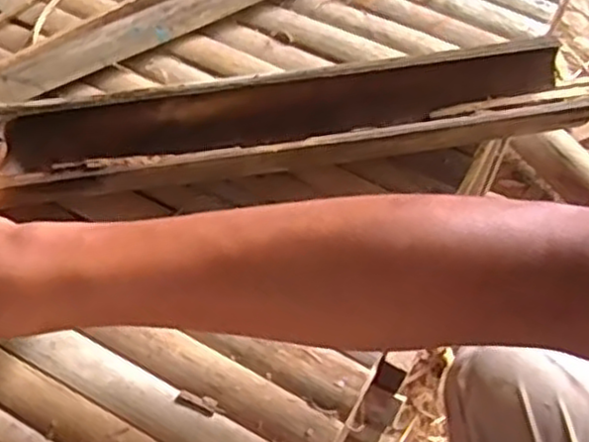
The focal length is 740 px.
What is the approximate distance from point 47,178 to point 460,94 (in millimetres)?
275

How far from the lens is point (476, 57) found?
0.50 meters

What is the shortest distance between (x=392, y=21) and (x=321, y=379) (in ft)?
0.95

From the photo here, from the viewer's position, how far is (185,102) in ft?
1.58

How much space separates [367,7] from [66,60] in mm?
231

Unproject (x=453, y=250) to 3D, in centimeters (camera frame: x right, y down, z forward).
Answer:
(7.1, 1.3, 32.9)

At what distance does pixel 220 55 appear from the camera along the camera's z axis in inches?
21.27

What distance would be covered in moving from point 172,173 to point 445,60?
0.20 meters

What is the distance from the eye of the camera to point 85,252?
0.35m

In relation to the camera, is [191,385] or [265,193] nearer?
[191,385]

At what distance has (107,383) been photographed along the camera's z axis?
41.9 cm

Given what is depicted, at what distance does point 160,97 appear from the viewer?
0.47m

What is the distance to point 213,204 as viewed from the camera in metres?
0.49

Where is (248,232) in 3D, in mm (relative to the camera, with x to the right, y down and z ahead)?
(-21, 5, 345)

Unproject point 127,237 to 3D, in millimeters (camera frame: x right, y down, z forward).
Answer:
(-80, 8, 354)

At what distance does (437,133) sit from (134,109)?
0.20 metres

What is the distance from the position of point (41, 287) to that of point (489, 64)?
1.071ft

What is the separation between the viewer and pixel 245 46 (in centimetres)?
55.1

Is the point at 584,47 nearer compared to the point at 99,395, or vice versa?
the point at 99,395

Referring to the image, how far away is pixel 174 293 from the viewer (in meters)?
0.34

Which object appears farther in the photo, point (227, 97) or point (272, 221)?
point (227, 97)

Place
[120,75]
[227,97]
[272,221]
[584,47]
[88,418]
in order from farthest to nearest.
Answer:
[584,47]
[120,75]
[227,97]
[88,418]
[272,221]

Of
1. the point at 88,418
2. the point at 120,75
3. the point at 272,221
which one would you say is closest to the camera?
the point at 272,221
